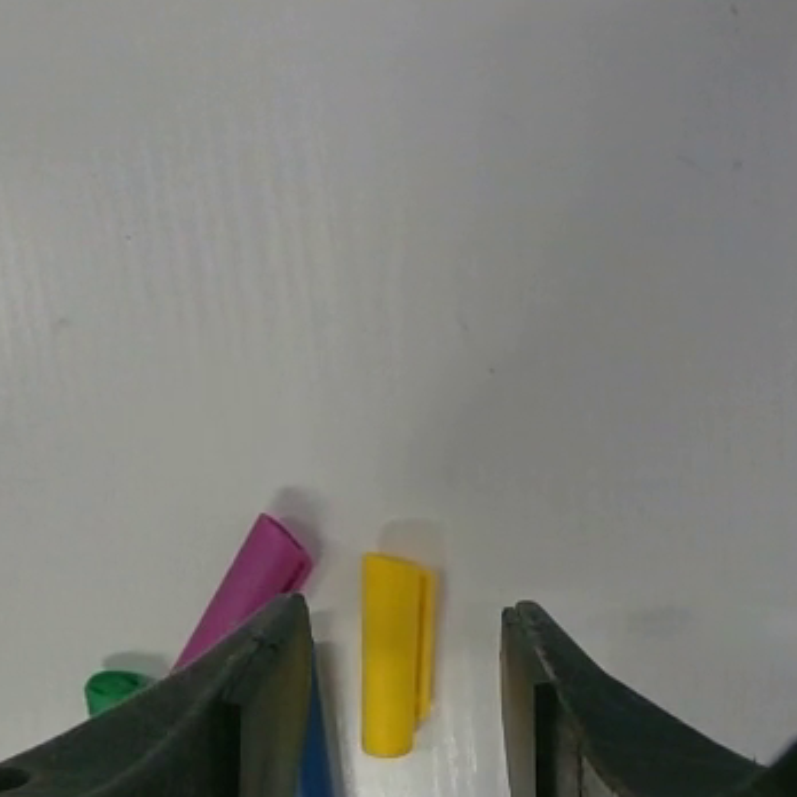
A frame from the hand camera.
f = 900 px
Operator: If the image were rotated 90 degrees counterclockwise, would the yellow cap near (399, 589) be below or above the purple cap near (271, 566)?
Robot: Above
Operator: Tap the purple cap near (271, 566) on its right side, camera view. Does the purple cap near (271, 566) end up closer or farther, relative to the yellow cap near (399, 589)?
Robot: Farther
